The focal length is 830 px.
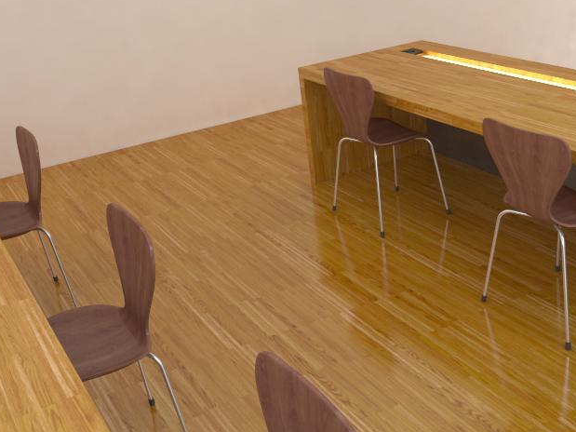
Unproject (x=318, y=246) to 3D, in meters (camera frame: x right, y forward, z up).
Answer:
(0.13, 3.55, -0.13)

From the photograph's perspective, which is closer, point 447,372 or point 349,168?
point 447,372

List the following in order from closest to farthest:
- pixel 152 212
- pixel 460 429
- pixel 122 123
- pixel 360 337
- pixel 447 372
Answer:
pixel 460 429 → pixel 447 372 → pixel 360 337 → pixel 152 212 → pixel 122 123

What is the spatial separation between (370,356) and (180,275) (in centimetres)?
105

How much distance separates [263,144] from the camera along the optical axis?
16.3 ft

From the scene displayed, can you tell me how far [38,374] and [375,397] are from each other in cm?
113

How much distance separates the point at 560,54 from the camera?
22.2 ft

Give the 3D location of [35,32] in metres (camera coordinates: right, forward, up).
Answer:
(-1.45, 4.81, 1.06)

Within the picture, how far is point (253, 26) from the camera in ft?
17.8

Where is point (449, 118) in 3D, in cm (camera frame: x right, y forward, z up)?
(61, 306, 37)

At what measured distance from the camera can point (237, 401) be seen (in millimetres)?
2570

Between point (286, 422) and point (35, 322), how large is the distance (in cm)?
72

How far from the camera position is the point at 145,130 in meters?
5.29

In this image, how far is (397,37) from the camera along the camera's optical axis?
5.97m

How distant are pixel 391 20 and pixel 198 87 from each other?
1.54m

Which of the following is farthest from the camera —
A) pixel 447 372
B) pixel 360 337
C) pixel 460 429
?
pixel 360 337

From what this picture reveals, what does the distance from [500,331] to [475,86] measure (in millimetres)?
1118

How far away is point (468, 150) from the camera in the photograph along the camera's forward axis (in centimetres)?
421

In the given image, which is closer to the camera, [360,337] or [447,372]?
[447,372]

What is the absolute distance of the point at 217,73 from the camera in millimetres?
5400

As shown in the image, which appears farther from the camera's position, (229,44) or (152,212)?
(229,44)

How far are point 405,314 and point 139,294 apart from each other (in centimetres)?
110

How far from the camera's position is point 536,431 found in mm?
2257
